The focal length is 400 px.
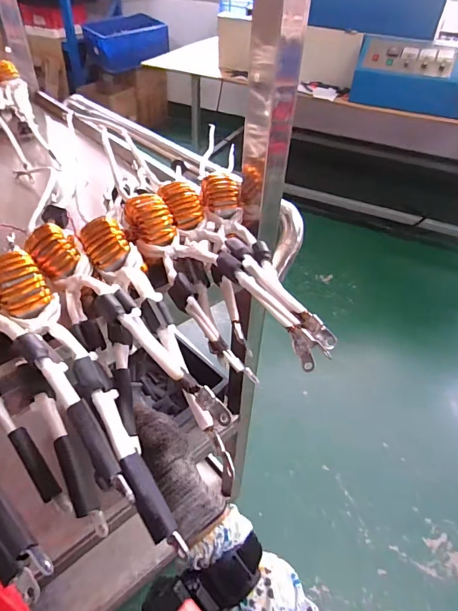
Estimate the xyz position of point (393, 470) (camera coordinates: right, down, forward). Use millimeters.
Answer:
(537, 537, 1297)

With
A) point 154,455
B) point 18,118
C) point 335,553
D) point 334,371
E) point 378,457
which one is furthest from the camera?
point 334,371

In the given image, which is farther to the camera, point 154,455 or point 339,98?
point 339,98

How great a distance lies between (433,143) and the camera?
1951 millimetres

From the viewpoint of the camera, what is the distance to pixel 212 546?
32.0cm

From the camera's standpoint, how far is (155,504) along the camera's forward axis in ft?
0.861

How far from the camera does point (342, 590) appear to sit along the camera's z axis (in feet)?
3.381

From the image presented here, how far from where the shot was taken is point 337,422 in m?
1.475

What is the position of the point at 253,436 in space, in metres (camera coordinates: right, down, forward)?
(0.080, 0.426, 1.293)

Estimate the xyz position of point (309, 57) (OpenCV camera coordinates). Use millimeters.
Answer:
(390, -1204, 1928)

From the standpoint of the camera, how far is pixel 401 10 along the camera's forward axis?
5.618 ft

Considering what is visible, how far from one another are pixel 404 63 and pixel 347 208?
91.6 centimetres

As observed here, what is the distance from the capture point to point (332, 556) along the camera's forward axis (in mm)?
1076

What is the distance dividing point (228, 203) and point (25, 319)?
0.258m

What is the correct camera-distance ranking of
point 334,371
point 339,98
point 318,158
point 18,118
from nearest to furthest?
1. point 18,118
2. point 334,371
3. point 339,98
4. point 318,158

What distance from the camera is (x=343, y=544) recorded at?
108.1 centimetres

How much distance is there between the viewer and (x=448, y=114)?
1.581 metres

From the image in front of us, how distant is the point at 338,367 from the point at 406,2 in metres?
1.570

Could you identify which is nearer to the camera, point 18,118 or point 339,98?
point 18,118

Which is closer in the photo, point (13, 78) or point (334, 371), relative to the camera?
point (13, 78)

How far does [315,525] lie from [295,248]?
90.2 cm

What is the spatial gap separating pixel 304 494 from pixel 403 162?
1.787 meters

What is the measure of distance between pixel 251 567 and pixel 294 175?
2561 mm
